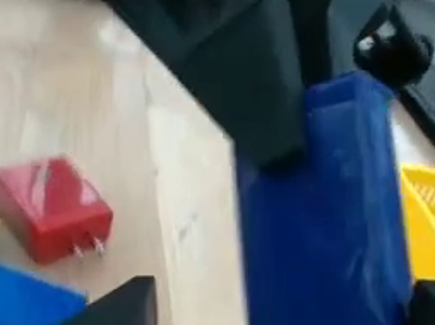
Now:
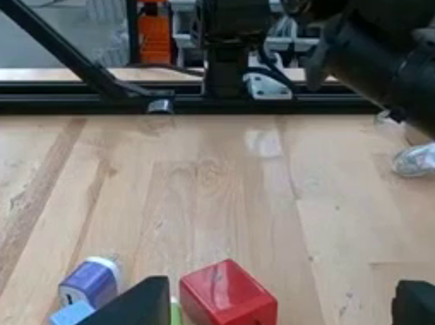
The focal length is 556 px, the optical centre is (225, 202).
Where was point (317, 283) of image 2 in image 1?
[160, 199]
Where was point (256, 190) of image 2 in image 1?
[104, 87]
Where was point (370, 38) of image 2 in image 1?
moved
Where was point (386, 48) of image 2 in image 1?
moved
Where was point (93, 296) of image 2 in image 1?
out of view
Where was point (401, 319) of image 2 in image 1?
on the gripper
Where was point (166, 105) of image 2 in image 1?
out of view
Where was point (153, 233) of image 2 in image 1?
out of view
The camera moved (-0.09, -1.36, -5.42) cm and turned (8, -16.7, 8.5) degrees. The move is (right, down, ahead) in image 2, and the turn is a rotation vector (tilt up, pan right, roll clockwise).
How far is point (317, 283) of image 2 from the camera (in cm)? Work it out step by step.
In image 1: (160, 199)
Lens distortion: small
Without the rotation = (160, 199) rotated by (-8, 16.7, -8.5) degrees = (329, 275)
Disparity in x = 329 − 317 = 12 px
Pixels from centre = 329 − 225 = 104 px
Depth = (focal length × move right − pixels from centre × move ahead) ÷ disparity = (556 × (-0.09) − 104 × (-5.42)) ÷ 12 = (-50.04 − (-563.68)) ÷ 12 = 513.64 ÷ 12 = 42.8 cm
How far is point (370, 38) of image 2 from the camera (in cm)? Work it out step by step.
In image 1: it moved, so can't triangulate
Estimated depth ≈ 36.0 cm
